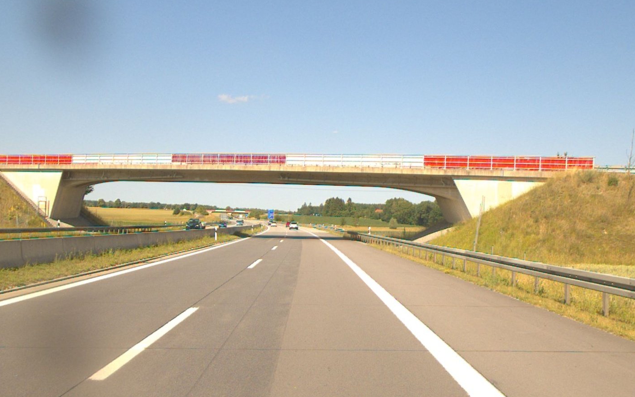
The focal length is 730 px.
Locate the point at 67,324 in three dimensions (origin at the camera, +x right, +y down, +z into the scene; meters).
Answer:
(-3.72, 1.79, 10.87)

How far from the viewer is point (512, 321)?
37.9ft

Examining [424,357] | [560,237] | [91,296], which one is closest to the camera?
[424,357]

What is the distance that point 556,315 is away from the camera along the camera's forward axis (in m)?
12.5

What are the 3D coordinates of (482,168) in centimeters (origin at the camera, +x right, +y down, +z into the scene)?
(1317, -228, 5780)

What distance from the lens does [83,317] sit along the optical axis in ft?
38.0

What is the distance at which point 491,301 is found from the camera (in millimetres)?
14606

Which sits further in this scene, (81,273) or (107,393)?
(81,273)

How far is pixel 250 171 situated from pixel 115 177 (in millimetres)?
18279

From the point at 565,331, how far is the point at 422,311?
9.80 ft

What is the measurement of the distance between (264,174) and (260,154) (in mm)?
2616

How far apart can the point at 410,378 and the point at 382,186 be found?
207ft

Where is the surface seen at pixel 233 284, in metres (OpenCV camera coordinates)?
(-2.11, 2.06, 18.28)

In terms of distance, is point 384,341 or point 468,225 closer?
point 384,341

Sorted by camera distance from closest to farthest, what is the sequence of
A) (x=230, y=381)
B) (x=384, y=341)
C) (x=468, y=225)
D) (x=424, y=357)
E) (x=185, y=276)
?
(x=230, y=381), (x=424, y=357), (x=384, y=341), (x=185, y=276), (x=468, y=225)

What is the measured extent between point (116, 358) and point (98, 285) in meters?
10.3

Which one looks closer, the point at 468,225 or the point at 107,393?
the point at 107,393

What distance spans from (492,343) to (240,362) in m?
3.42

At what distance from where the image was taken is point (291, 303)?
14.0m

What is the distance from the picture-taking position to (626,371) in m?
7.61

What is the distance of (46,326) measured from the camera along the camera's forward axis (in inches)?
420

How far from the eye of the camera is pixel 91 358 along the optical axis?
8148 millimetres

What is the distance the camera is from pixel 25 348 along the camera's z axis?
8.79 metres
